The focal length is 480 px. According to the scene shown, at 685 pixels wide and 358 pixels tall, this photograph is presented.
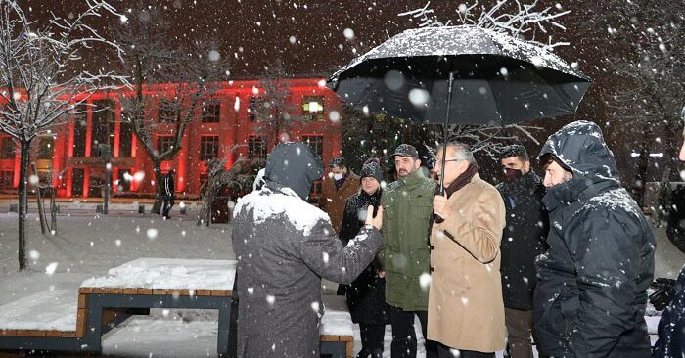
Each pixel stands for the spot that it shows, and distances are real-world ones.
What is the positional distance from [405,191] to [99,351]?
3435 mm

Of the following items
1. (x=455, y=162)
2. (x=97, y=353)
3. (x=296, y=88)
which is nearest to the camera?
(x=455, y=162)

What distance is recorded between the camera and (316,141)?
47062mm

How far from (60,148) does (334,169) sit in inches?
2236

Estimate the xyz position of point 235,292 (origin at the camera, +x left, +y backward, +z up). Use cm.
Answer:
(61, -276, -65)

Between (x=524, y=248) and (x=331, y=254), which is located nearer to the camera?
(x=331, y=254)

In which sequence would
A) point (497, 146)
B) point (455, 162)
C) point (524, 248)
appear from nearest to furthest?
1. point (455, 162)
2. point (524, 248)
3. point (497, 146)

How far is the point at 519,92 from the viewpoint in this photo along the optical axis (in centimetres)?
414

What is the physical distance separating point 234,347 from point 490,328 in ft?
5.40

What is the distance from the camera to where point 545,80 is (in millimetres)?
4047

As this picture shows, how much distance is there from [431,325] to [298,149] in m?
1.62

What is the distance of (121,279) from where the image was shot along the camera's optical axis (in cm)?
473

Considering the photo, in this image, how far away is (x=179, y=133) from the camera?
2827 cm

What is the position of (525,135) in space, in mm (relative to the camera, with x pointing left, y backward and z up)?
(-6013, -15906, 1435)

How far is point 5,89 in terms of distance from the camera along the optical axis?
9.90 metres

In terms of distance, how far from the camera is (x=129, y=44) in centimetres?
2634

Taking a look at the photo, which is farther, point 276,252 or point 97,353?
point 97,353

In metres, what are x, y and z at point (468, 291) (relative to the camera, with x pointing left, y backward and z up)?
(-0.83, -3.20, -0.75)

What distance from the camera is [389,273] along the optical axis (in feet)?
14.2

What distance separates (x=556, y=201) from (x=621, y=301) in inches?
23.5

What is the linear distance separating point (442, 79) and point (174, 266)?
137 inches

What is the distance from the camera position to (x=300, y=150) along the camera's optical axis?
271 cm

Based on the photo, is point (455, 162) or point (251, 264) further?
point (455, 162)
